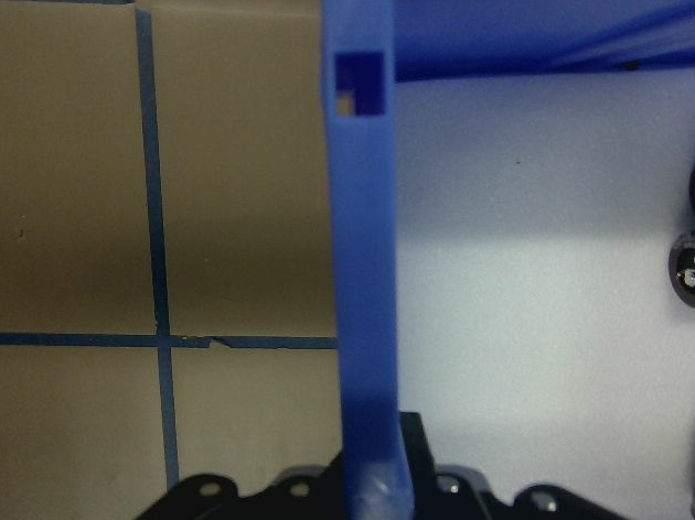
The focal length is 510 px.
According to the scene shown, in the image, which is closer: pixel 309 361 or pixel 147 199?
pixel 147 199

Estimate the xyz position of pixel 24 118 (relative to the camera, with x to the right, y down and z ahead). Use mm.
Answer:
(-219, -96, 345)

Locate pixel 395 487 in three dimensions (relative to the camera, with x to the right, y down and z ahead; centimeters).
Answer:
(1.0, 4.7, 10.4)

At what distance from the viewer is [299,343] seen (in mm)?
395

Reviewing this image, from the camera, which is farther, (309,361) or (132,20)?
(309,361)

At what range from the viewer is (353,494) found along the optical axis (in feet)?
0.351

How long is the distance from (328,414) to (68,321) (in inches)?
8.28

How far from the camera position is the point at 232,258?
0.376 metres

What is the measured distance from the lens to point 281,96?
35.0 cm

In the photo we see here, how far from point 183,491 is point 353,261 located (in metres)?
0.064

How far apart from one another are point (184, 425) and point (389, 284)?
366 mm

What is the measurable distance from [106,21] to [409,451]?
335mm

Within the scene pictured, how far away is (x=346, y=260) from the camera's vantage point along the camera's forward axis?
0.092m

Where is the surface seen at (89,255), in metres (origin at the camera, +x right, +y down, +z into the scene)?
(-0.187, -0.004, 0.370)

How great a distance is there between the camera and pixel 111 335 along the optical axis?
15.21 inches

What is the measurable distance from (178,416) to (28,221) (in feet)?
0.601

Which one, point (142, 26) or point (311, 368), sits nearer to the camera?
point (142, 26)

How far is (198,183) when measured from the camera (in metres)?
0.361

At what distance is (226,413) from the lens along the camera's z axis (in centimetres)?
40.7

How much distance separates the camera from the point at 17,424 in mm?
401

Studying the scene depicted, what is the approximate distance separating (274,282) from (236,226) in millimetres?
50
